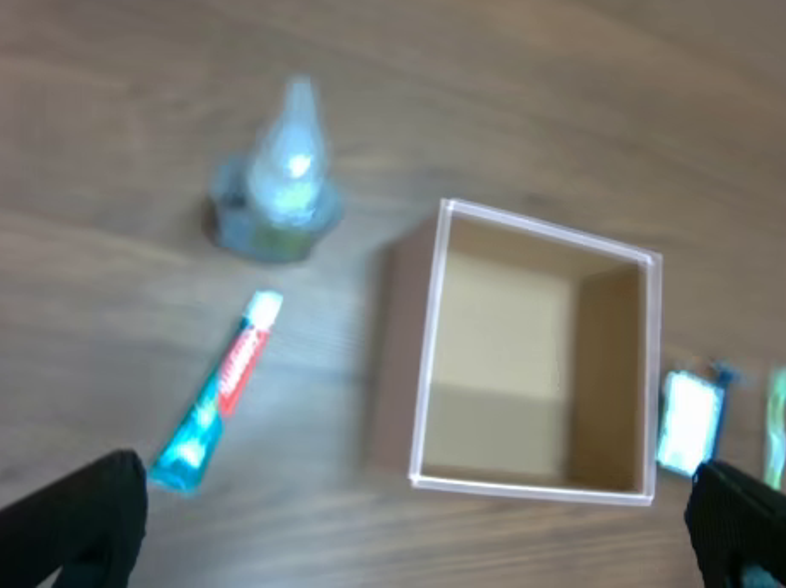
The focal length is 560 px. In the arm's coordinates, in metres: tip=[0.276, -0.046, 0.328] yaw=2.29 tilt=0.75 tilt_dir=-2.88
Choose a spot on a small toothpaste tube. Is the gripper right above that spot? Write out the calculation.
Small toothpaste tube: at (178, 467)
Where the gripper would land: (243, 416)
Error right in the image ≈ -0.042 m
Error up in the image ≈ -0.034 m
Image right, in the arm's axes = (cos(yaw), sin(yaw)) = (cos(2.29), sin(2.29)) = (-0.659, 0.752)
Image up, in the arm's axes = (-sin(yaw), cos(yaw)) = (-0.752, -0.659)
Move = error right · image right + error up · image up = -0.042 · (-0.659, 0.752) + (-0.034) · (-0.752, -0.659) = (0.053, -0.009) m
Goal = tip + move = (0.276, -0.046) + (0.053, -0.009) = (0.329, -0.055) m
Distance to move = √(0.053² + (-0.009)²) = 0.054 m
Lined up (within 0.02 m)? 0.054 ≥ 0.02, so no
